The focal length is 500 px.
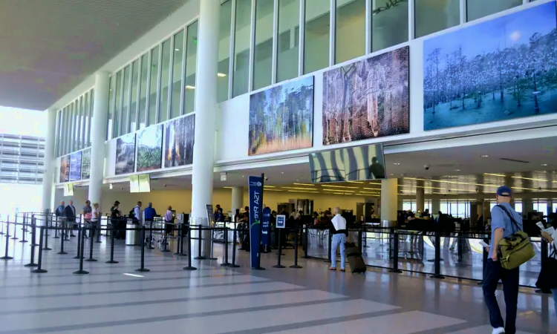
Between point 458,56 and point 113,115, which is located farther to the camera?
point 113,115

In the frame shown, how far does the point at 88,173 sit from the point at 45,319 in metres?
26.8

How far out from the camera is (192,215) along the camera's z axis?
17.8 meters

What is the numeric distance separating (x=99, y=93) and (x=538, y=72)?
86.7ft

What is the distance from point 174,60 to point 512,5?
16266mm

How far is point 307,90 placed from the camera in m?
14.5

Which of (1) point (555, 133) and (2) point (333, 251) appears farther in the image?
(2) point (333, 251)

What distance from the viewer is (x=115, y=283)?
9.36m

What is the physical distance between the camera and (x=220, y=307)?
7242mm

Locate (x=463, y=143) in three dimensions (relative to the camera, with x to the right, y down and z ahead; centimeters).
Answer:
(397, -50, 1070)

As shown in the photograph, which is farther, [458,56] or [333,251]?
[333,251]

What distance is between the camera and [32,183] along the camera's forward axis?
145 ft

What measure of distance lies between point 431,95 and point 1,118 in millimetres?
42235

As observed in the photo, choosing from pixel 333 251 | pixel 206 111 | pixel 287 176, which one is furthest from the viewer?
pixel 287 176

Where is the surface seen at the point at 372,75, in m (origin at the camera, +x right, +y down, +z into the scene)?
(2.33, -2.27, 12.34)

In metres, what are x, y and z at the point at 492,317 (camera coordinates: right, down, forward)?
(2.44, 1.71, 5.67)

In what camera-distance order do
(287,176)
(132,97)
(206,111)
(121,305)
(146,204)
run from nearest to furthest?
(121,305)
(206,111)
(287,176)
(132,97)
(146,204)

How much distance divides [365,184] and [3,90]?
25107 mm

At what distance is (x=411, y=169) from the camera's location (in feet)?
56.7

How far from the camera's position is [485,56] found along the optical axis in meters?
9.78

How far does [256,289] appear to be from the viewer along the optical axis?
9.16m

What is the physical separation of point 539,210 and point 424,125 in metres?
35.8

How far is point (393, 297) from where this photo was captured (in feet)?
28.3
